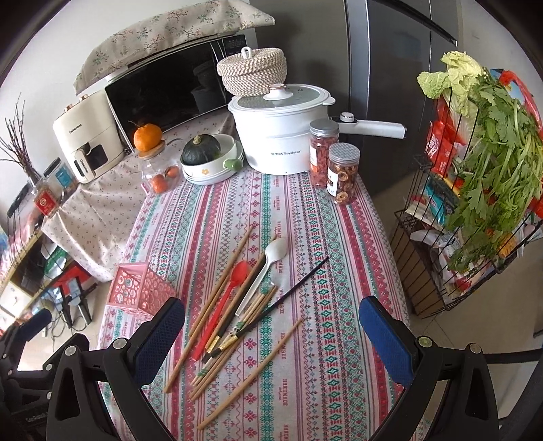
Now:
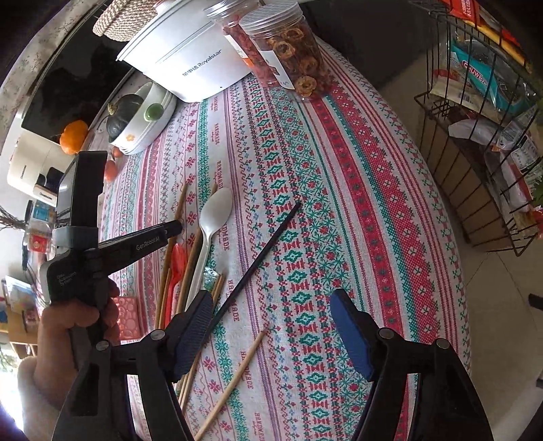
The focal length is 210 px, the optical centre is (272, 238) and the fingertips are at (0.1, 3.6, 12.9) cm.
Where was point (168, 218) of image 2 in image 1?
[230, 243]
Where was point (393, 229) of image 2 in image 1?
[374, 283]
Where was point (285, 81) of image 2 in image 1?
[333, 191]
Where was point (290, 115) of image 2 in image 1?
[327, 210]
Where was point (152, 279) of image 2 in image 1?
[203, 281]
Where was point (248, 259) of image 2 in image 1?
[295, 280]
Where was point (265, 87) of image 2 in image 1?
[313, 185]
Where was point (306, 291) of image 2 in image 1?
[328, 300]
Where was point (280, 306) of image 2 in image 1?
[312, 306]
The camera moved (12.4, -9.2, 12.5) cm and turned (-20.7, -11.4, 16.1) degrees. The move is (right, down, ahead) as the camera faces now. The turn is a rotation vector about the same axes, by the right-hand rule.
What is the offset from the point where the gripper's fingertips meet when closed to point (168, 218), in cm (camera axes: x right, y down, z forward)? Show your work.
Match in image 1: (230, 243)
Lens distortion: too large to triangulate
Depth ≈ 25.7 cm
Right of the camera ≈ -14.2 cm
Down from the camera ≈ -2.7 cm
From the fingertips = (right, down, depth) - fingertips = (-14.2, -2.7, 25.7) - (0.1, 3.6, 12.9) = (-14.3, -6.3, 12.8) cm
Between the fingers? no
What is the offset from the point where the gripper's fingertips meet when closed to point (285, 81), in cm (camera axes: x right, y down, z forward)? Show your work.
Match in image 1: (333, 191)
Lens distortion: noticeable, but triangulation still works here
Corrected for the turn = (333, 191) rotated by (20.7, 11.4, -16.1) degrees = (366, 64)
Shift in x = 366 - 285 = 81 px
Pixels from centre = 366 - 272 = 94 px
Depth = (focal length × move right - pixels from centre × move ahead) / shift = (210 × 12.4 - 94 × 12.5) / 81 = (2604 - 1175) / 81 = 1429 / 81 = 17.6 cm
Right of the camera ≈ 1.4 cm
Down from the camera ≈ -16.6 cm
From the fingertips = (right, down, depth) - fingertips = (1.4, -16.6, 17.6) - (0.1, 3.6, 12.9) = (1.3, -20.2, 4.7) cm
Between the fingers? no
